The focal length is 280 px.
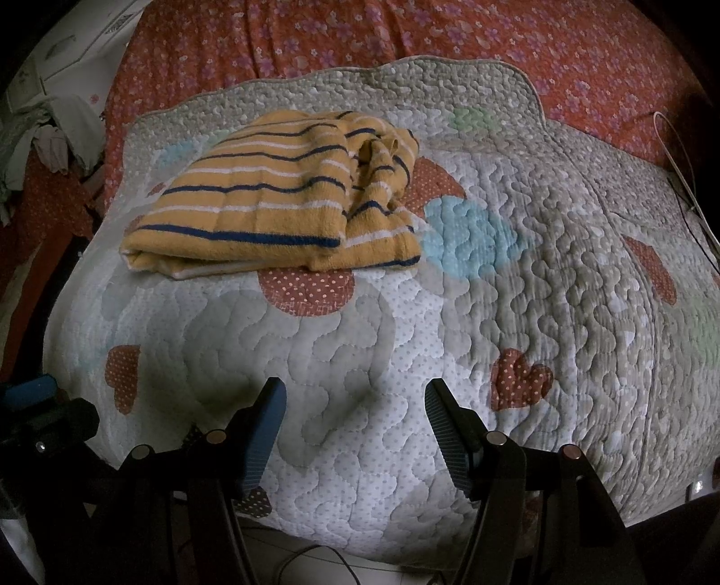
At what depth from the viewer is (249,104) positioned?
36.2 cm

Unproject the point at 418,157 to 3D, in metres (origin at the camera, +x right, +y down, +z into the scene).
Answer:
(0.066, -0.160, 0.264)

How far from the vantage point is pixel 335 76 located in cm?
33.7

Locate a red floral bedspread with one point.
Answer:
(405, 32)

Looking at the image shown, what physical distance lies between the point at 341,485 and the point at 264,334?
0.097 meters

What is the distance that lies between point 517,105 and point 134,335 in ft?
1.850

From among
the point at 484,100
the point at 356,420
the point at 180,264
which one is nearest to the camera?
the point at 356,420

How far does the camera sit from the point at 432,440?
135 mm

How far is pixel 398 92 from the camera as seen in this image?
33.9 centimetres

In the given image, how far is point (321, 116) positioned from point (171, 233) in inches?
7.16

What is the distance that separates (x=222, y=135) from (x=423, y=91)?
0.354 m

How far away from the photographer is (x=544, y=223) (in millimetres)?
182

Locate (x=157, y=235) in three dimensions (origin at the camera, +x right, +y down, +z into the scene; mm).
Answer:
(-134, -46, 144)

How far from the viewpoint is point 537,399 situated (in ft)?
0.440

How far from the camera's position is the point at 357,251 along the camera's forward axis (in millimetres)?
158

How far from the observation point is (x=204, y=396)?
0.453 feet

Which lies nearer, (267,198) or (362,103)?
(267,198)

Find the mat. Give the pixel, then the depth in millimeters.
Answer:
[540, 269], 170 millimeters

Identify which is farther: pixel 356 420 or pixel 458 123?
pixel 458 123
